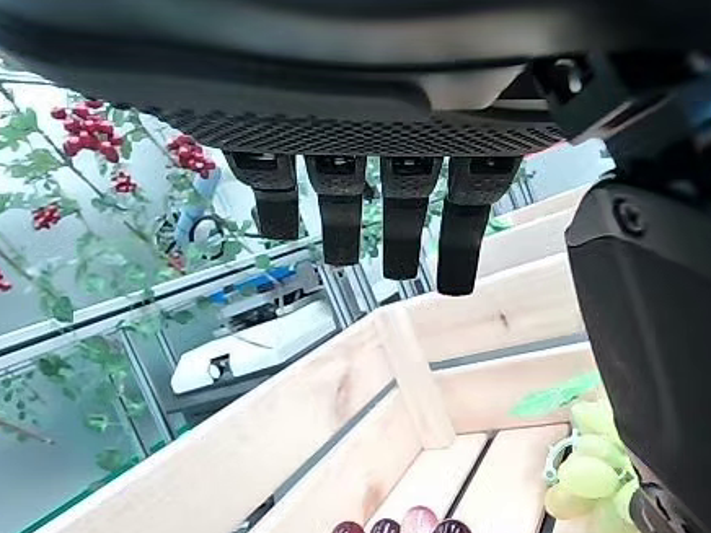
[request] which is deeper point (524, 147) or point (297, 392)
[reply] Point (297, 392).
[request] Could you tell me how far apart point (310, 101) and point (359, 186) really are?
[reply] About 0.093 metres.
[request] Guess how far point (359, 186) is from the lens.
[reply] It's roughly 0.157 metres from the lens.
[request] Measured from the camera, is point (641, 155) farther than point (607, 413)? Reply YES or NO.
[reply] NO
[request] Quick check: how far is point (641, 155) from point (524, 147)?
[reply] About 0.027 metres.
